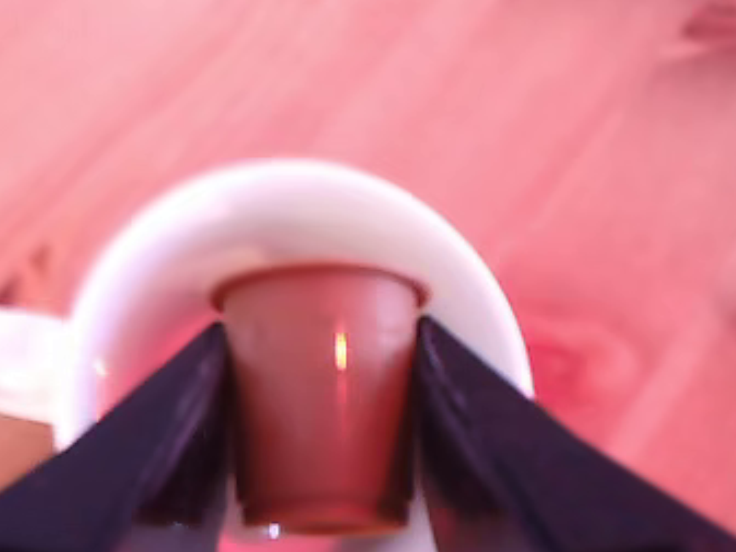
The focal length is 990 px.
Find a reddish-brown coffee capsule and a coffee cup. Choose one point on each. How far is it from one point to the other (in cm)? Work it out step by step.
Reddish-brown coffee capsule: at (318, 397), depth ≈ 11.0 cm
Coffee cup: at (165, 257), depth ≈ 18.1 cm
Difference in the image plane ≈ 2.6 cm
Depth difference = 18.1 - 11.0 = 7.1 cm
Distance = √(difference in the image plane² + depth difference²) = √(2.6² + 7.1²) = 7.6 cm
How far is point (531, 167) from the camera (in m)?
0.274
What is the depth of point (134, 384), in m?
0.183
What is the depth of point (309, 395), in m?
0.110
